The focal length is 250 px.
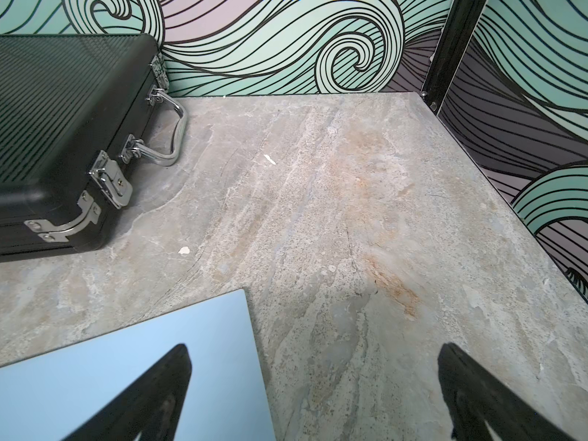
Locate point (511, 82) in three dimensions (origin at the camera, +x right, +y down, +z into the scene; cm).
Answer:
(27.0, -16.0, 29.0)

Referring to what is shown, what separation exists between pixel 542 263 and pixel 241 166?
308 mm

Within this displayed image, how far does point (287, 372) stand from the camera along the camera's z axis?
15.5 centimetres

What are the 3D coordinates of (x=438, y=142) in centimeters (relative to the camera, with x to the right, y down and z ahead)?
(19.8, -9.9, 32.6)

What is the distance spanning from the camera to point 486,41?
32.2cm

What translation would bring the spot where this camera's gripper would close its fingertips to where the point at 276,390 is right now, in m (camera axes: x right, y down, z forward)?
(-0.017, 0.045, 0.054)

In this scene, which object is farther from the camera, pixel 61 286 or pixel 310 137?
pixel 310 137

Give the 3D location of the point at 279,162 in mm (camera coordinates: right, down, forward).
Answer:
(-15, -62, 286)

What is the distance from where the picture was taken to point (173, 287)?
0.630 ft

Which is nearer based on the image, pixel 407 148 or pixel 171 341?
pixel 171 341

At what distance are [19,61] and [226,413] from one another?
0.37 metres

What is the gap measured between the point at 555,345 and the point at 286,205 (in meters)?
0.23

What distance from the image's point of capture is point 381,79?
0.42m

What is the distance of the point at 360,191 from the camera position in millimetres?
260

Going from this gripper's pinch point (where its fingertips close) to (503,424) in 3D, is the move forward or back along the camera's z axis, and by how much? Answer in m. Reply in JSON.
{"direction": "back", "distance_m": 0.034}

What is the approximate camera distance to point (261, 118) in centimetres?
34.2

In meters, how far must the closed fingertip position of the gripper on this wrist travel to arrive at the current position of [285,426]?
0.07

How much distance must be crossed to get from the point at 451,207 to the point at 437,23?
1.007 ft

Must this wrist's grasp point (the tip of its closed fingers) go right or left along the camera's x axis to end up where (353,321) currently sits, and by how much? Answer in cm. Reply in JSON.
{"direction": "right", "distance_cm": 3.7}

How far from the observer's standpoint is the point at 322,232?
0.740 ft

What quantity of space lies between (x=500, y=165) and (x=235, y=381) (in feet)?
1.22

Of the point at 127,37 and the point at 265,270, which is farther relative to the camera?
the point at 127,37

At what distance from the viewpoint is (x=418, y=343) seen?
167 millimetres

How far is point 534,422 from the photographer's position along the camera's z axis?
0.06m

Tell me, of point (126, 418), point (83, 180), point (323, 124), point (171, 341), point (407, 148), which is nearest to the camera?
point (126, 418)

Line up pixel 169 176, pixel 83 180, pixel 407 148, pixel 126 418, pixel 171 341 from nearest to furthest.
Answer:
pixel 126 418
pixel 171 341
pixel 83 180
pixel 169 176
pixel 407 148

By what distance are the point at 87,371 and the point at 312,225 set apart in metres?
0.18
